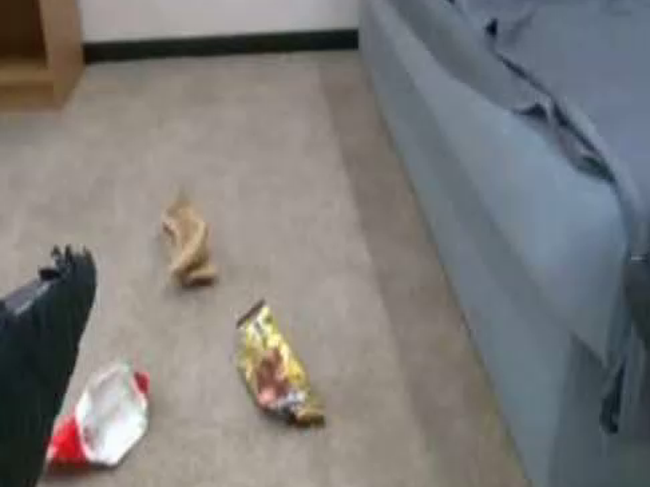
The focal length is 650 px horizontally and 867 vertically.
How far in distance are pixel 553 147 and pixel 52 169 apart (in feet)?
3.568

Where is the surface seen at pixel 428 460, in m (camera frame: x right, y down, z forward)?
(0.123, 0.193, 0.765)

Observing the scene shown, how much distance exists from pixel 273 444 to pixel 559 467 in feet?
1.067

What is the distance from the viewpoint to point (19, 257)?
1108 millimetres

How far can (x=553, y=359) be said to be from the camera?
25.62 inches

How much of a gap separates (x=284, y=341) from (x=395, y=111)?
1.971 ft

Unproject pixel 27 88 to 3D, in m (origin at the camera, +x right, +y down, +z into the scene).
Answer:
(-0.747, -0.290, 1.630)

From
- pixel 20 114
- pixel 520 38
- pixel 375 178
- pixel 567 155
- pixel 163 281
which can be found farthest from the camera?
pixel 20 114

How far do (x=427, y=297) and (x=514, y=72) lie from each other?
333 millimetres

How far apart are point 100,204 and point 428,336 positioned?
685mm

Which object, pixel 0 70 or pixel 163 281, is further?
pixel 0 70

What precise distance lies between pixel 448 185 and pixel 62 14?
120.2 centimetres

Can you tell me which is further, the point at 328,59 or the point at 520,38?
the point at 328,59

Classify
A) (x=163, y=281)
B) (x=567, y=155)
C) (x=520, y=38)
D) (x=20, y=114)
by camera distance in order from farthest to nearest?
(x=20, y=114) > (x=163, y=281) > (x=520, y=38) > (x=567, y=155)

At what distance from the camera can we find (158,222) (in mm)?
1206

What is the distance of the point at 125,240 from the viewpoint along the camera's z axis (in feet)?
3.788

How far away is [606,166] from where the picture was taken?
0.579 m

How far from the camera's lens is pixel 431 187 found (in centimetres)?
111.1

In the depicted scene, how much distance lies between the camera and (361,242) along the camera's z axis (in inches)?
45.09

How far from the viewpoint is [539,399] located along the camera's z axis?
2.270 feet

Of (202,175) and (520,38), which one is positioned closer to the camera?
(520,38)

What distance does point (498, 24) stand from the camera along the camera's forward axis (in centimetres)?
85.2

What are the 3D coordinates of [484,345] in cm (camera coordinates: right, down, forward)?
(21.4, 10.4, 87.4)
